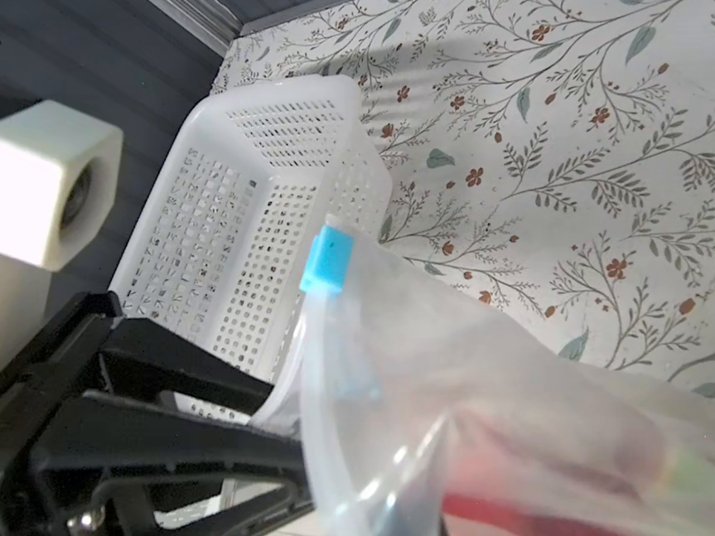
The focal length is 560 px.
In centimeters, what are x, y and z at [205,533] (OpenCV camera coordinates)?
(-4.5, 7.5, 18.5)

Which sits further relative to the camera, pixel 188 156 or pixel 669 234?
pixel 188 156

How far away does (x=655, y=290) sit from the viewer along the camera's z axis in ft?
1.078

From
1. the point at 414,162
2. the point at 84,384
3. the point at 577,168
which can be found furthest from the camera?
the point at 414,162

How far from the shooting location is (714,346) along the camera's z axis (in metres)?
0.299

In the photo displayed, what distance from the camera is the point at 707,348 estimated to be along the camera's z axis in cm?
30.1

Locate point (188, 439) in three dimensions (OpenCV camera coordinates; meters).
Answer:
(-0.046, 0.044, 0.167)

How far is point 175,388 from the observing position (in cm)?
19.0

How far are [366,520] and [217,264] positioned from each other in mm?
552

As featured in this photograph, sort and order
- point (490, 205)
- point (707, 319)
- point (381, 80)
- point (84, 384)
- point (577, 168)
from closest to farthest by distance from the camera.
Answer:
point (84, 384) → point (707, 319) → point (577, 168) → point (490, 205) → point (381, 80)

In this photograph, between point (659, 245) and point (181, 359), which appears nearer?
point (181, 359)

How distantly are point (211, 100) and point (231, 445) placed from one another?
47.0cm

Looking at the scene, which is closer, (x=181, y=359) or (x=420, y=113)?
(x=181, y=359)

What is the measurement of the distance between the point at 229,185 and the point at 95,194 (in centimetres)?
47.4

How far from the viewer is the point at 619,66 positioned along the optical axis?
0.392 m

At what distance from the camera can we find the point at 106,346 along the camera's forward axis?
190 millimetres

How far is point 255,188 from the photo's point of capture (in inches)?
24.83

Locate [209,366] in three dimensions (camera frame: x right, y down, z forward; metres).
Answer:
(-0.048, 0.029, 0.192)

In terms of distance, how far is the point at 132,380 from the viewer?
0.625 ft

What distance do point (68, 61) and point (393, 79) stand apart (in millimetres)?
454

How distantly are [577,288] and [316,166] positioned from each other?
30.3cm

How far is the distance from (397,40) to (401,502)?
1.839 ft

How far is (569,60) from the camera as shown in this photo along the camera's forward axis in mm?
424
